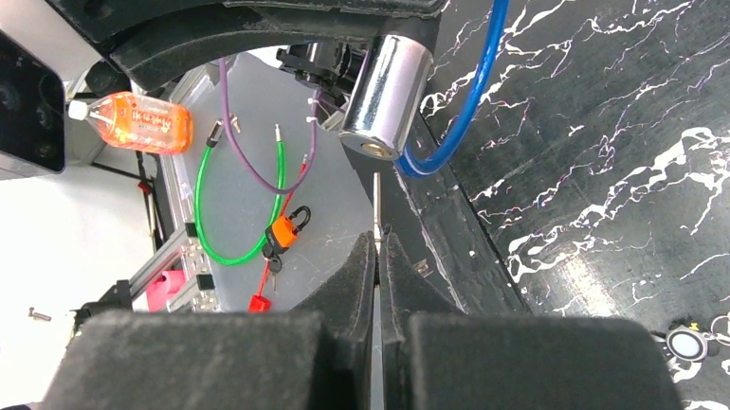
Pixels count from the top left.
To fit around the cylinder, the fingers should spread 23 mm.
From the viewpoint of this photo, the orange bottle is 760 mm away.
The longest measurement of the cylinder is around 43 mm.
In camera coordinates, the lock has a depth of 620 mm.
